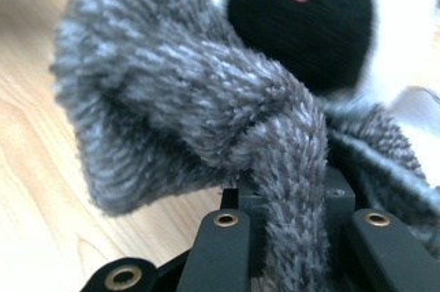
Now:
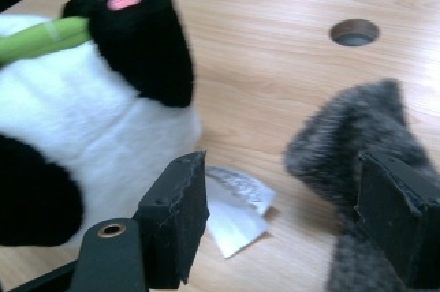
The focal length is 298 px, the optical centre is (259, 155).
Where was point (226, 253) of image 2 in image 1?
hidden
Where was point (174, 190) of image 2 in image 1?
on the gripper
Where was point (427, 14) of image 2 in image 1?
out of view
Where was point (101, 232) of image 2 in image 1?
on the gripper
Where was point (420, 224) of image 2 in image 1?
on the gripper
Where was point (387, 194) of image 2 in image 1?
on the gripper
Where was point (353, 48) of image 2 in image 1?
out of view
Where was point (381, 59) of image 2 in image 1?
out of view
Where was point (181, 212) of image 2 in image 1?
on the gripper
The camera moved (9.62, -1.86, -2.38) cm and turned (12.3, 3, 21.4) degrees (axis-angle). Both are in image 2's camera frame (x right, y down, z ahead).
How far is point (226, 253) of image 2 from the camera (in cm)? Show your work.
In image 1: hidden, so can't triangulate
Estimated depth ≈ 18.7 cm
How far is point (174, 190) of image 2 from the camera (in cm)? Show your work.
In image 1: it moves with the camera, so can't triangulate
Estimated depth ≈ 7.8 cm
